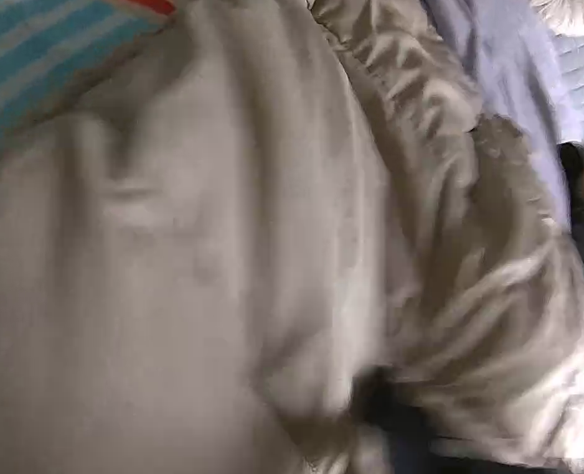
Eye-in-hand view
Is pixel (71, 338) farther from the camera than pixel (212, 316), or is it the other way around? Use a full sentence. For pixel (71, 338) versus pixel (212, 316), the deeper object is pixel (212, 316).
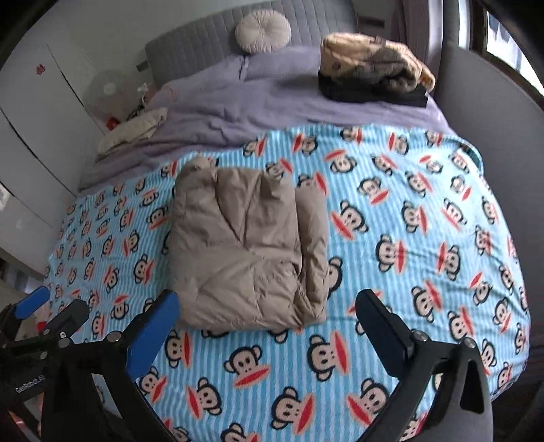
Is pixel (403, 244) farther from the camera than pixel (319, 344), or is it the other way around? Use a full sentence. For pixel (403, 244) versus pixel (319, 344), the deeper object is pixel (403, 244).
